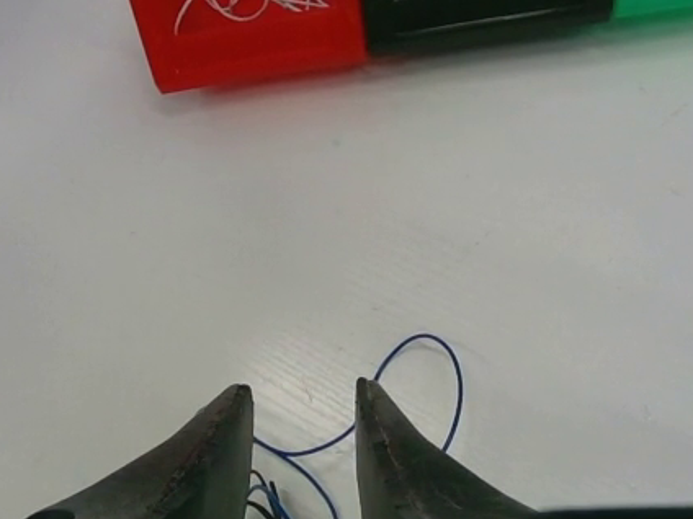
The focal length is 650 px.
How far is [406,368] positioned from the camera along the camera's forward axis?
0.297 meters

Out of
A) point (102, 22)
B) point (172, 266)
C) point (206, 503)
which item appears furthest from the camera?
point (102, 22)

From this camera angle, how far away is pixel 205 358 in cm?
31.9

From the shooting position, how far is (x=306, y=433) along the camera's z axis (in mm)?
292

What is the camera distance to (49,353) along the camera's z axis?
338 mm

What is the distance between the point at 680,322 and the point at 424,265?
0.116 m

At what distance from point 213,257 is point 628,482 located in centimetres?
22.4

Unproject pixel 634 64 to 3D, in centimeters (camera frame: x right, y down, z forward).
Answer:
(14.8, -10.0, 34.4)

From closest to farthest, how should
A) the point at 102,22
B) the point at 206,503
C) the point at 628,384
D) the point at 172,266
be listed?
1. the point at 206,503
2. the point at 628,384
3. the point at 172,266
4. the point at 102,22

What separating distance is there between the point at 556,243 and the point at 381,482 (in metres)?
0.244

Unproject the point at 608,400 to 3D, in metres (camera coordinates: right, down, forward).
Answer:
(0.112, 0.060, 0.273)

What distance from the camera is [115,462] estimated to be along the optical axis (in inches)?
11.97

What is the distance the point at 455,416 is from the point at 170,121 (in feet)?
0.793

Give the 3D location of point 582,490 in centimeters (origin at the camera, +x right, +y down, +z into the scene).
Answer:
(9.7, 9.5, 26.0)

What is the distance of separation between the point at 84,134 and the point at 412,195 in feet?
0.693

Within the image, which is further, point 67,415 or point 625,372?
point 67,415

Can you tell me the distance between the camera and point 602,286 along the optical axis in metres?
0.296

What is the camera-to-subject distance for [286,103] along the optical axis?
379mm

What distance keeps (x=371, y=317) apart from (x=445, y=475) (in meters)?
0.223

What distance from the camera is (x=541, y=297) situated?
29.9 cm

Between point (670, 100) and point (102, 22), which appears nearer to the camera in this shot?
point (670, 100)

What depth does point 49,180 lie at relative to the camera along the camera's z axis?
39.1cm

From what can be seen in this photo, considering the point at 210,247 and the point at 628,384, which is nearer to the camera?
the point at 628,384
